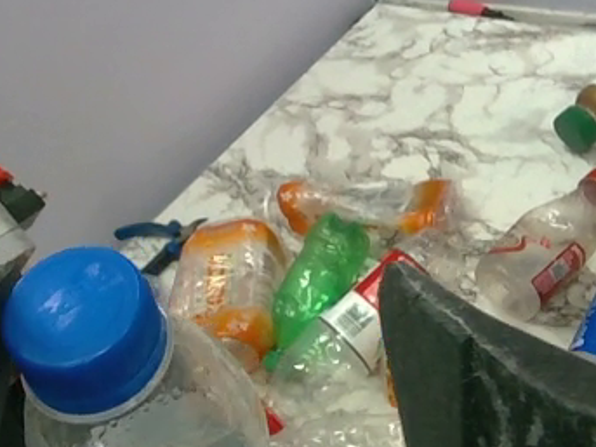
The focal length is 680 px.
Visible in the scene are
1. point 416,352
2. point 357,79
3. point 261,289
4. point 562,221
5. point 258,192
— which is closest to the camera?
point 416,352

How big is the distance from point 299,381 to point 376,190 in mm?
213

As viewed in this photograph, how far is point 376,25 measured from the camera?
965mm

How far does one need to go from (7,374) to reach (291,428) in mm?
489

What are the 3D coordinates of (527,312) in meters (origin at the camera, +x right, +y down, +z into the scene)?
(0.180, 0.069, 0.562)

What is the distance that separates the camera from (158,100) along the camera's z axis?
0.878m

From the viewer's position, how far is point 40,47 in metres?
0.756

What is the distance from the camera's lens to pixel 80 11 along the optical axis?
772 mm

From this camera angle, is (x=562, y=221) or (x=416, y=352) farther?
(x=562, y=221)

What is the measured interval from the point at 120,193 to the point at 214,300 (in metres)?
0.307

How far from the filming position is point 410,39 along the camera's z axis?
0.910 meters

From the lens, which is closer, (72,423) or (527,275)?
(72,423)

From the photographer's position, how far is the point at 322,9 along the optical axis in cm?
100.2

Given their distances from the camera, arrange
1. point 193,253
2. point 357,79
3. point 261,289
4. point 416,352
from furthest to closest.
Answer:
point 357,79 → point 193,253 → point 261,289 → point 416,352

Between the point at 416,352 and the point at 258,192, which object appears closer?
the point at 416,352

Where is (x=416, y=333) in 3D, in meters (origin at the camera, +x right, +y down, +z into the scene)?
(0.021, 0.020, 0.127)

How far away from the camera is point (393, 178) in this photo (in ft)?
2.464

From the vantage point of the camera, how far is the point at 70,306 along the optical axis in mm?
131

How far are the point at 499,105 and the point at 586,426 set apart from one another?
73.0 cm

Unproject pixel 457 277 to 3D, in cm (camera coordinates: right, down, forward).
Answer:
(14.2, 4.8, 63.2)

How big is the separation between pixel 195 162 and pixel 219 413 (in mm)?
804

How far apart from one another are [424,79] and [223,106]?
10.99 inches

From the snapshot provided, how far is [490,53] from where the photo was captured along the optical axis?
0.821 m
